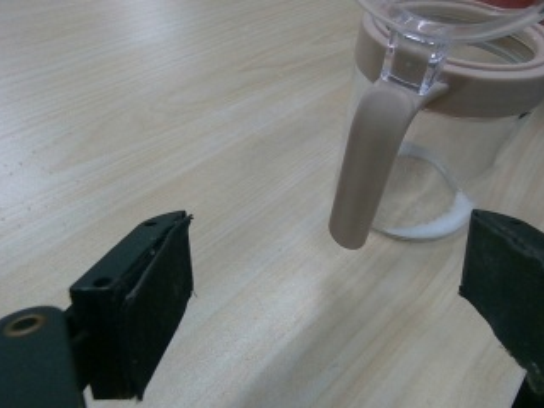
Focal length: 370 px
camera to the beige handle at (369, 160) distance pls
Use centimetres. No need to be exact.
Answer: 12
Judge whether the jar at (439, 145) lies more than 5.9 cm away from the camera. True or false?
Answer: true
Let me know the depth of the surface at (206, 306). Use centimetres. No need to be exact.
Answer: 16
